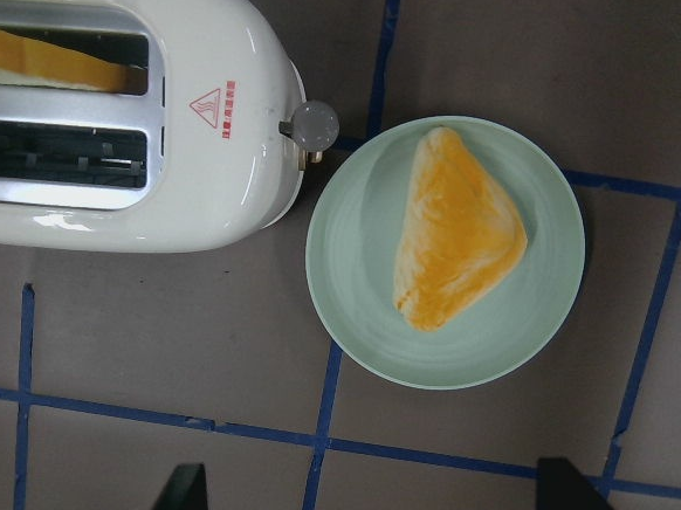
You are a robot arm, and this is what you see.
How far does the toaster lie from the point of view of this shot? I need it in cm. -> Approximately 25.1 centimeters
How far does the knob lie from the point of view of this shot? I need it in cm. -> Approximately 26.0 centimeters
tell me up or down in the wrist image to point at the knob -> Up
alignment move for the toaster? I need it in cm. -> 11.6 centimeters left; 11.7 centimeters up
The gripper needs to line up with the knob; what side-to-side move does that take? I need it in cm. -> 1.8 centimeters left
